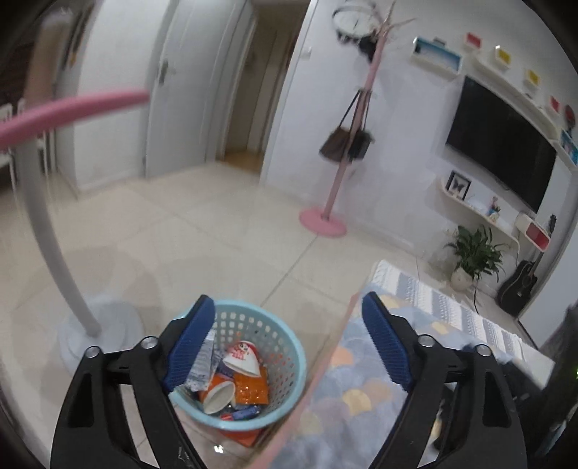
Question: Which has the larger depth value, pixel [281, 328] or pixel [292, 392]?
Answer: pixel [281, 328]

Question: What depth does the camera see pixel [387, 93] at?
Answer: 1.243 m

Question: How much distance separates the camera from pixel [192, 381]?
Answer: 0.380 m

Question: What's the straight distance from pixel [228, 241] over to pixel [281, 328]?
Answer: 0.825 m

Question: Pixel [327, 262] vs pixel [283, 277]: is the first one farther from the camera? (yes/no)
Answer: yes

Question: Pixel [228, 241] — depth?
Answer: 1.166 m

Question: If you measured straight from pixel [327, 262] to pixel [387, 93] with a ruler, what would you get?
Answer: 1.279 m

